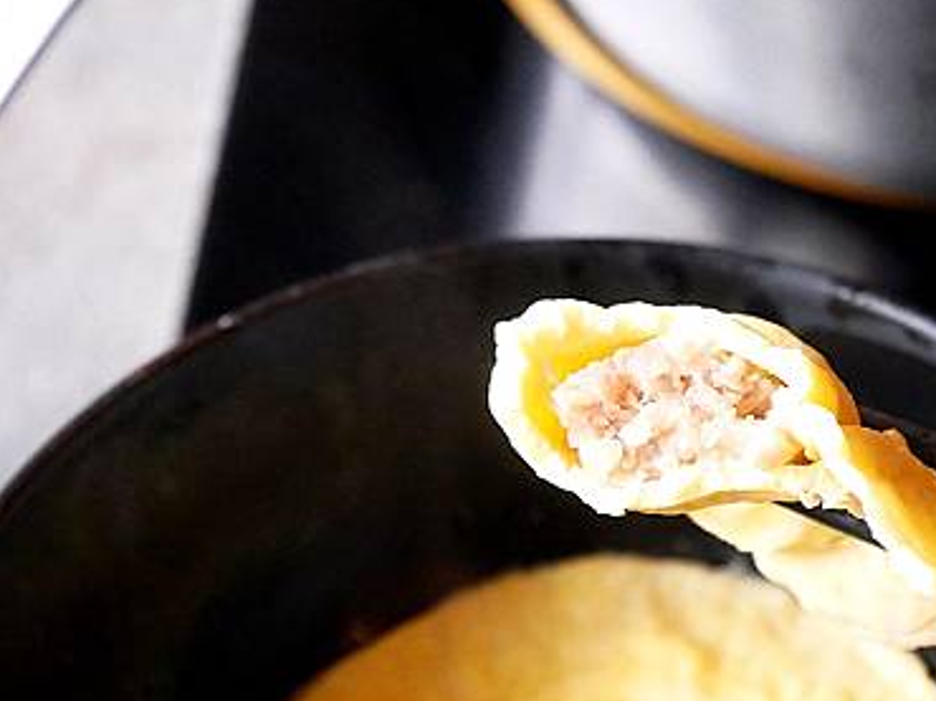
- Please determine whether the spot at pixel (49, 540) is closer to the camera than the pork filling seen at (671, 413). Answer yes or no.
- no
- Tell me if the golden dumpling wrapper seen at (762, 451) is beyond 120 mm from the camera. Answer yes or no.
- yes
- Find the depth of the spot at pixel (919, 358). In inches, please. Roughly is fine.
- It's about 14 in away.
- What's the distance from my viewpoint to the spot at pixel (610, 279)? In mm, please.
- 374 mm from the camera.
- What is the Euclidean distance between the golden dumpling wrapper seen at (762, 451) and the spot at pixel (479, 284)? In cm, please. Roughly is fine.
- 10 cm
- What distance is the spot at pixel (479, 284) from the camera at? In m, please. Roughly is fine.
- It's 0.38 m away.
